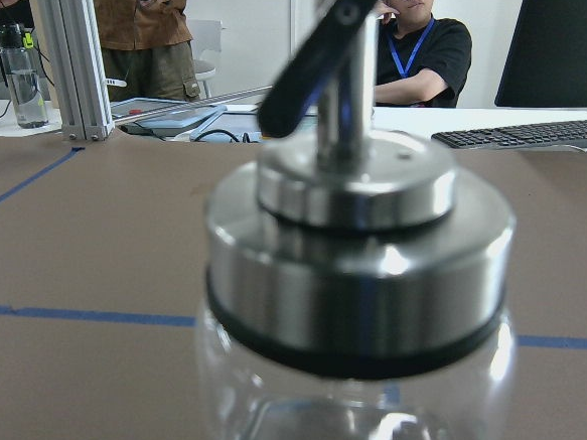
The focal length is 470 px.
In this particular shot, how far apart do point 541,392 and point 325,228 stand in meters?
0.172

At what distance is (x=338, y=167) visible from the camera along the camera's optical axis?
0.208 metres

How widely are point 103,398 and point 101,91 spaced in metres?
0.499

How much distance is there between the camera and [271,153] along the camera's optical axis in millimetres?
225

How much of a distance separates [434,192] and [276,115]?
0.088m

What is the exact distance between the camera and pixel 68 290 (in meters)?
0.354

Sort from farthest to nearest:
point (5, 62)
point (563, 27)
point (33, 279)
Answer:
point (5, 62) > point (563, 27) > point (33, 279)

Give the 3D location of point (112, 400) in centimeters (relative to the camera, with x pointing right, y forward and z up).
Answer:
(-10.1, 26.1, -10.0)

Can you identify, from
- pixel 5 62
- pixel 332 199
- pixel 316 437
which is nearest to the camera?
pixel 332 199

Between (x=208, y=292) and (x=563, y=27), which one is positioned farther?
(x=563, y=27)

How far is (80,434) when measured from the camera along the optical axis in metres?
0.241

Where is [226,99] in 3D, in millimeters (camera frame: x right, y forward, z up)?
(-160, 1098, 287)

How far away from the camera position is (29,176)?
22.03 inches

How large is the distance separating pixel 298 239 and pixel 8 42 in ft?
3.754

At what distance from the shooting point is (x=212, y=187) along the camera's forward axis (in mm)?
533

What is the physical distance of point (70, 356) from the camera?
11.44 inches

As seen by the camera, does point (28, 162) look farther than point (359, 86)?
Yes

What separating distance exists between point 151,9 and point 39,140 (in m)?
1.071

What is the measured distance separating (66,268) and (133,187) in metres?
0.169

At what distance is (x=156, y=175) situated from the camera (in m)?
0.564

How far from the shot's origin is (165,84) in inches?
67.07

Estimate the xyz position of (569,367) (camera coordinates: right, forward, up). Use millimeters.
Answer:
(167, 282, -89)
